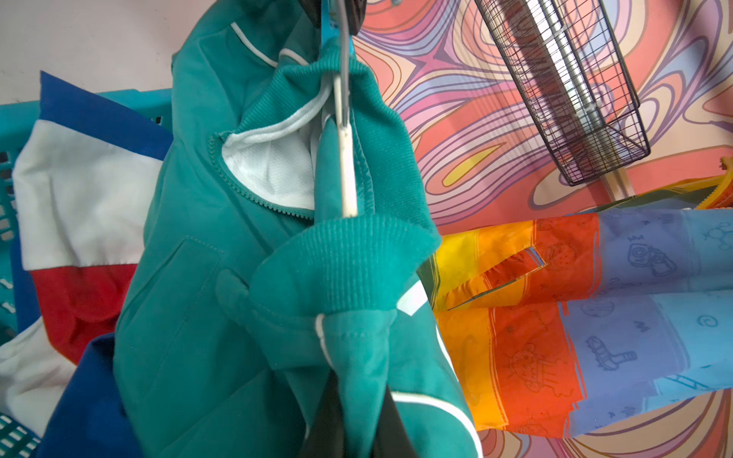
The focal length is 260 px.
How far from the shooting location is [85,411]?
0.130m

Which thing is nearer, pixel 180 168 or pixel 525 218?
pixel 180 168

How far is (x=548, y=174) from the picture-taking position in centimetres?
55.6

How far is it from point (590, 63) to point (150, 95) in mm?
660

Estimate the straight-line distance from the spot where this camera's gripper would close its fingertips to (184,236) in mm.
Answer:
112

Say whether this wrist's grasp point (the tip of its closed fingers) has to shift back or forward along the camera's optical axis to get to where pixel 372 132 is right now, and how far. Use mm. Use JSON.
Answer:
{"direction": "forward", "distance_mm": 48}

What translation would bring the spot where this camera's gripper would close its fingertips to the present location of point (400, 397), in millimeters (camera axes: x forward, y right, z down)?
(-4, 16, 6)

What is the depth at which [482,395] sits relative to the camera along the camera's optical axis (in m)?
0.206

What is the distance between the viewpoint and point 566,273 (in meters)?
0.252

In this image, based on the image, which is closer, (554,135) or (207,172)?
(207,172)

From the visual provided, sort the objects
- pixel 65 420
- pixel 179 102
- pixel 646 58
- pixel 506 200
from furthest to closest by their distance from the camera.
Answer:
pixel 506 200
pixel 646 58
pixel 179 102
pixel 65 420

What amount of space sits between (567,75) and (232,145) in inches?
22.29

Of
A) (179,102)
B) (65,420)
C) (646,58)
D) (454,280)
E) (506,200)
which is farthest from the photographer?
(506,200)

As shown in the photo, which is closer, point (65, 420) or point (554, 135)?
point (65, 420)

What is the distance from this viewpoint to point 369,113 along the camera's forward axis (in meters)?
0.144

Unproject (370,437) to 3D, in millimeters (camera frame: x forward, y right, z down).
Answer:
(63, 4, 48)

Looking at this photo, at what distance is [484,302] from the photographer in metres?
0.302

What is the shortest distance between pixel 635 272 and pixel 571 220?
0.067 meters

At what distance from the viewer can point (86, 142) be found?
0.180 m

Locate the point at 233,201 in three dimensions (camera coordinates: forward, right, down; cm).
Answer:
(14.9, -7.0, -1.5)

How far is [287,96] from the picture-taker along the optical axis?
0.149 metres

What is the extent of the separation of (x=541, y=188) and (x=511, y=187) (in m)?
0.060

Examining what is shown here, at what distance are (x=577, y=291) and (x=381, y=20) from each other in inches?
21.75

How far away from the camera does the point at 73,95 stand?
0.172 m

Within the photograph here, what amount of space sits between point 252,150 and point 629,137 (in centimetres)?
66.7

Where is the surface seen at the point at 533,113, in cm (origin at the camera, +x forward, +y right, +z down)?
(49.9, 35.1, -20.9)

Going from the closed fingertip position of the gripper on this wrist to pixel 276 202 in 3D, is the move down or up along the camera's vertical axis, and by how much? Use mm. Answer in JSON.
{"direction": "up", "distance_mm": 65}
